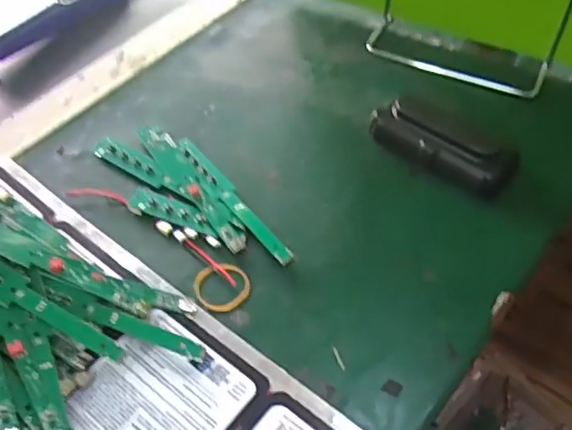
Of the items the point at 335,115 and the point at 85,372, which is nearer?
the point at 85,372

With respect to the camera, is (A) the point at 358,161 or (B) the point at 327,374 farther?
(A) the point at 358,161

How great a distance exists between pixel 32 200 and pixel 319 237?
19.8 cm

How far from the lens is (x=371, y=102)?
18.77 inches

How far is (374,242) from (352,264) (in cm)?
2.3

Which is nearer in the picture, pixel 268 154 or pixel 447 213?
pixel 447 213

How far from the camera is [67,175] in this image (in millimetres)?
435

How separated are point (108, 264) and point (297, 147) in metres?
0.163

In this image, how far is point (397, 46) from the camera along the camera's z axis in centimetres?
54.3

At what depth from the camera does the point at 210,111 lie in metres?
0.478

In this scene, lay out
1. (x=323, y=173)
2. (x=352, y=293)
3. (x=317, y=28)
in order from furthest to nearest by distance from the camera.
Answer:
1. (x=317, y=28)
2. (x=323, y=173)
3. (x=352, y=293)

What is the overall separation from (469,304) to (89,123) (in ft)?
1.037

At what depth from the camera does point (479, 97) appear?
48.0cm

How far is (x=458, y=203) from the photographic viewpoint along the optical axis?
1.356 feet

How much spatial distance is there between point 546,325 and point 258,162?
0.659m

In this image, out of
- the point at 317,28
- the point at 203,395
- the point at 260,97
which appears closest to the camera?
the point at 203,395

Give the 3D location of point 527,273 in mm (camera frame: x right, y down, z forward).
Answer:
(153, 37, 378)

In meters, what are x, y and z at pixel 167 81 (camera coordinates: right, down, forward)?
(-0.100, -0.113, 0.504)

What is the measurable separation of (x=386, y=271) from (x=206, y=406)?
0.139 metres

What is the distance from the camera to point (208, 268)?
385mm

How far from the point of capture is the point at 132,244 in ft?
1.299

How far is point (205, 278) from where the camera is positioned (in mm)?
381

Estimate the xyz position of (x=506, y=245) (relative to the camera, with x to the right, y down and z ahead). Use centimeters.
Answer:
(14.4, 2.0, 39.1)
